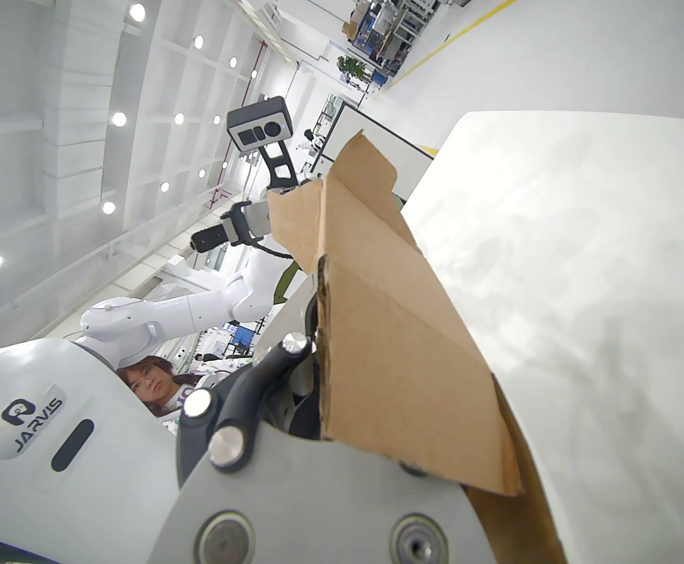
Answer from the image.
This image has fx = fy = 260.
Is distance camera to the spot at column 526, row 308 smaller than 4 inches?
Nope
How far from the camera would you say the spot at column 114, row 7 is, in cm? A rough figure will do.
It's 306 centimetres away.
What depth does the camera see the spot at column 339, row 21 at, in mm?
4040 millimetres, roughly.
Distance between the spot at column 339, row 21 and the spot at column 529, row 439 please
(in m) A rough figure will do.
Best guess: 5.74 metres.
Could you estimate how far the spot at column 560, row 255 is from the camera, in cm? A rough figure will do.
Its depth is about 24 centimetres.
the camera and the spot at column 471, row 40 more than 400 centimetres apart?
Nope
